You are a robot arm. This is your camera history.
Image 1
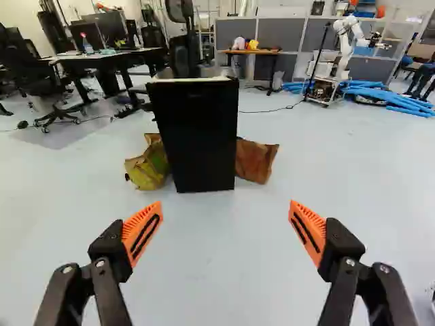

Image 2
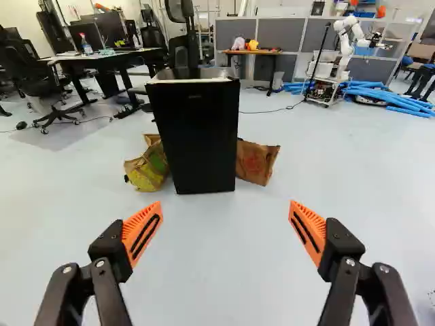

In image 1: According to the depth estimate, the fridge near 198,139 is 3 ft from the camera.
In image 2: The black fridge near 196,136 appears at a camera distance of 3 ft.
